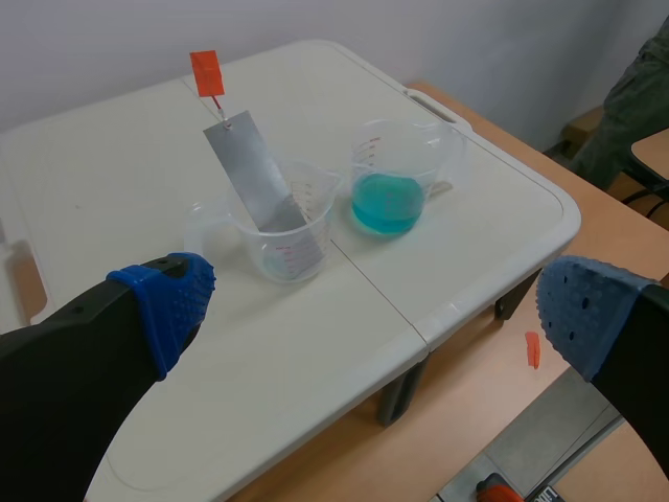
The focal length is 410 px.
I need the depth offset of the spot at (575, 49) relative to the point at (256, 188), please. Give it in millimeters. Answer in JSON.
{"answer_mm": 1031}
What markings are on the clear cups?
Red measuring marks
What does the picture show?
Two clear measuring cups stand on a white folding table, one with blue-green liquid and the other with a metal strip in it, with gripper fingers at both sides.
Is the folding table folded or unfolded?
Unfolded
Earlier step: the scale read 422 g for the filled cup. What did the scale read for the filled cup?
422 g
